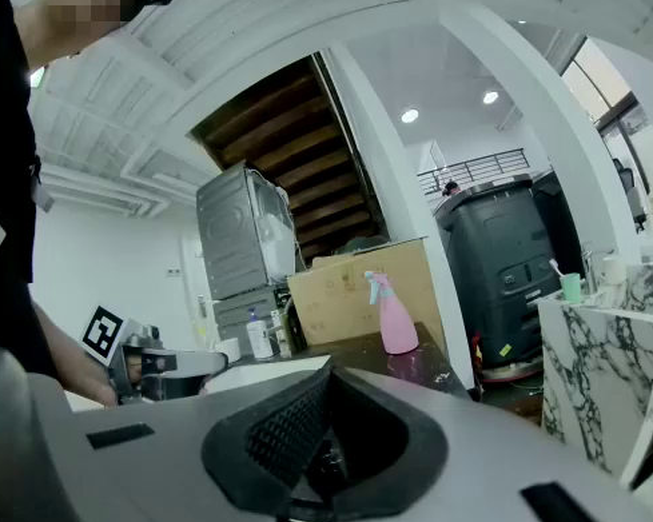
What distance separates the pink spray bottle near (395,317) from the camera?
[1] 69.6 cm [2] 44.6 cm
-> [2]
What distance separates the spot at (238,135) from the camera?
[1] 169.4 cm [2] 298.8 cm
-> [1]
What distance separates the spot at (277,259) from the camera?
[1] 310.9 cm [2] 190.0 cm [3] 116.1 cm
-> [3]
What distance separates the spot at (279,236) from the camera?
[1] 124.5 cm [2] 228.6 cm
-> [1]
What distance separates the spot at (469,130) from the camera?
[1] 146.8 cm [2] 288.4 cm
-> [2]
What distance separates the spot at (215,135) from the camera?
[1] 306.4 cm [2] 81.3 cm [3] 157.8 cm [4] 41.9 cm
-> [3]
